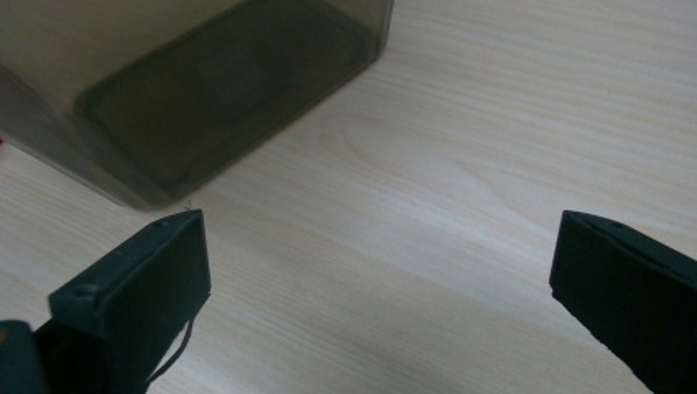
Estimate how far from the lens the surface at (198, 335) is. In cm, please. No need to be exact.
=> 16 centimeters.
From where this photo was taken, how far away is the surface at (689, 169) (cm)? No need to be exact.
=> 19 centimeters.
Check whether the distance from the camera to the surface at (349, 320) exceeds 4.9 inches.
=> Yes.
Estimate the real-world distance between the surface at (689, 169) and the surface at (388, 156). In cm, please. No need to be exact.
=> 16 centimeters.
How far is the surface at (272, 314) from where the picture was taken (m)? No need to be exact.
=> 0.16 meters.
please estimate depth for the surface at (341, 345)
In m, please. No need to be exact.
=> 0.16 meters.
